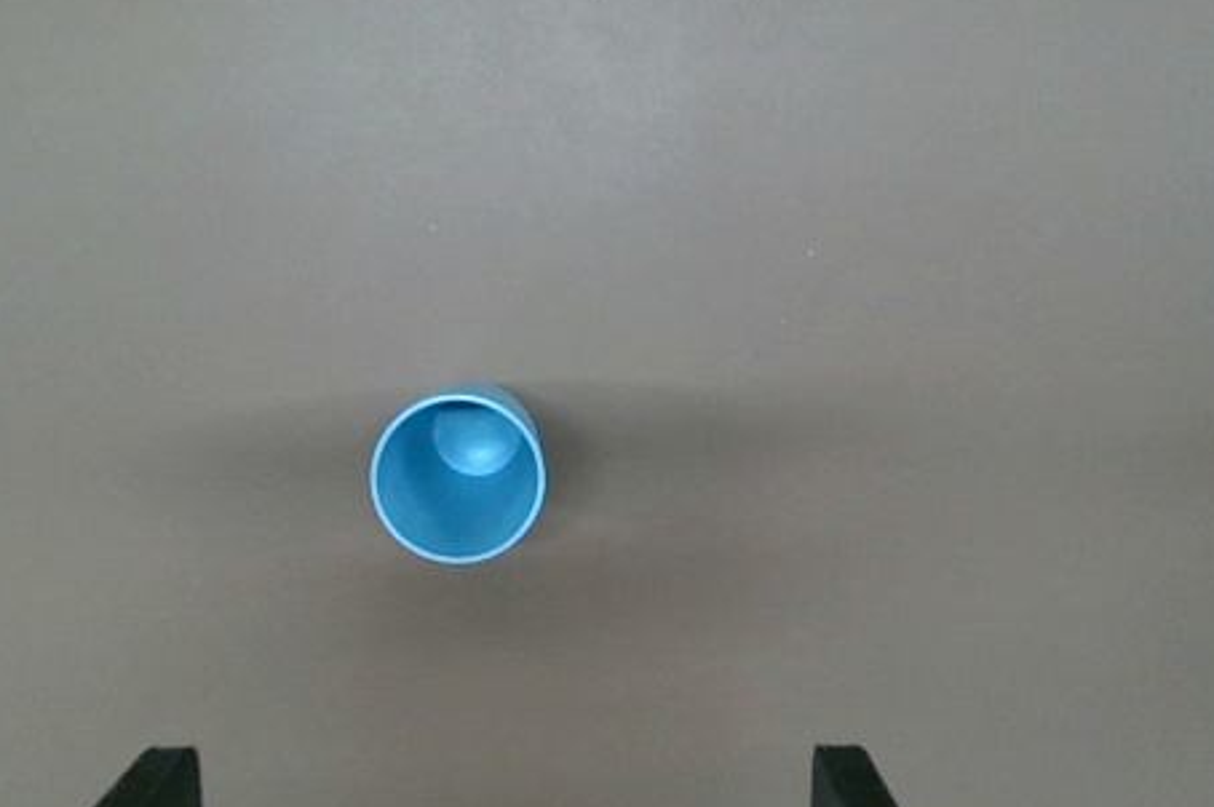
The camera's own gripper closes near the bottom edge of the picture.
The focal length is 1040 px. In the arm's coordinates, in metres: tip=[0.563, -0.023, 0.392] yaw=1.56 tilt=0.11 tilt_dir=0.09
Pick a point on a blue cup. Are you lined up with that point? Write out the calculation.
Blue cup: pixel (455, 466)
Spot straight below the gripper: (548, 350)
Error right in the image ≈ -0.052 m
Error up in the image ≈ -0.065 m
Image right, in the arm's axes = (cos(yaw), sin(yaw)) = (cos(1.56), sin(1.56)) = (0.011, 1.000)
Image up, in the arm's axes = (-sin(yaw), cos(yaw)) = (-1.000, 0.011)
Move = error right * image right + error up * image up = -0.052 * (0.011, 1.000) + (-0.065) * (-1.000, 0.011) = (0.064, -0.053) m
Target = tip + move = (0.563, -0.023) + (0.064, -0.053) = (0.627, -0.076) m
Distance to move = sqrt(0.064^2 + (-0.053)^2) = 0.083 m
Lined up (within 0.02 m)? 0.083 >= 0.02, so no
